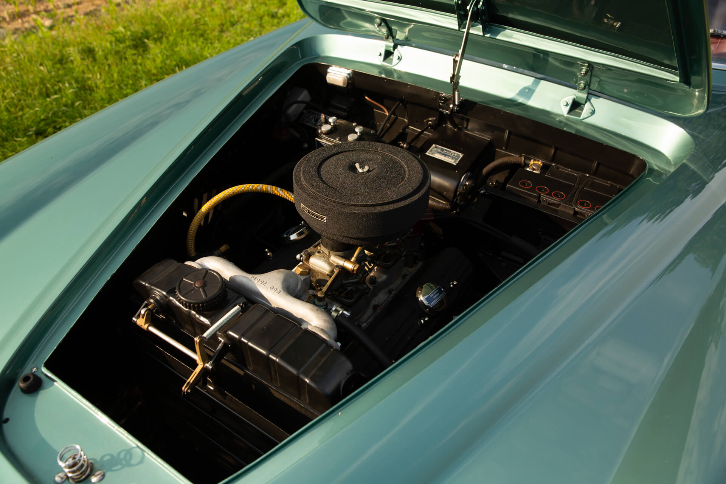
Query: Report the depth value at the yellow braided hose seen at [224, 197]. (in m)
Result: 1.60 m.
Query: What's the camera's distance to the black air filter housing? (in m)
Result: 1.42 m.
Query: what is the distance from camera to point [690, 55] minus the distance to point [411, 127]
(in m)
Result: -0.58 m.
